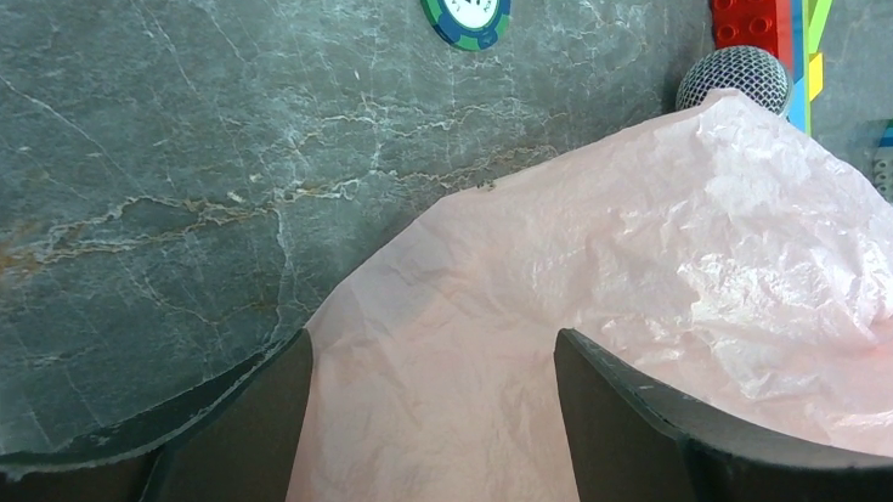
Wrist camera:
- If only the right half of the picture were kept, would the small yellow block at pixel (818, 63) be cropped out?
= no
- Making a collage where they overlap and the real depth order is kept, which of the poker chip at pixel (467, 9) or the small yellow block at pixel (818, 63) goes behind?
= the small yellow block
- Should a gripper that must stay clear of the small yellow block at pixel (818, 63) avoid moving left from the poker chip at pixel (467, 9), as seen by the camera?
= no
